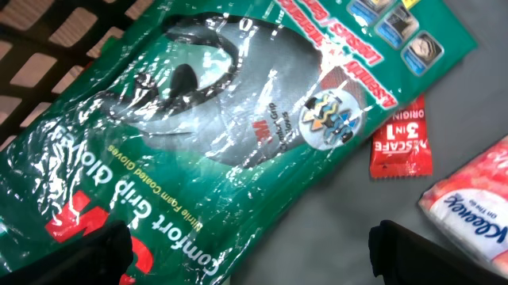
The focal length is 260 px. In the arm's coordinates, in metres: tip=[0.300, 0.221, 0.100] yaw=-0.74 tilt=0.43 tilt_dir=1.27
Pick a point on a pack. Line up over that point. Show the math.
Pack: at (240, 90)
Where the gripper would land: (268, 200)
Offset right in the image ≈ -0.014 m
Offset up in the image ≈ 0.059 m
Image right, in the arm's axes = (cos(yaw), sin(yaw)) = (cos(-0.74), sin(-0.74)) = (0.738, -0.674)
Image up, in the arm's axes = (-sin(yaw), cos(yaw)) = (0.674, 0.738)
Move = offset right · image right + offset up · image up = -0.014 · (0.738, -0.674) + 0.059 · (0.674, 0.738) = (0.029, 0.053) m
Goal = tip + move = (0.300, 0.221) + (0.029, 0.053) = (0.329, 0.274) m
Distance to move = √(0.029² + 0.053²) = 0.060 m
Lined up to begin with (within 0.02 m)? 0.060 ≥ 0.02, so no
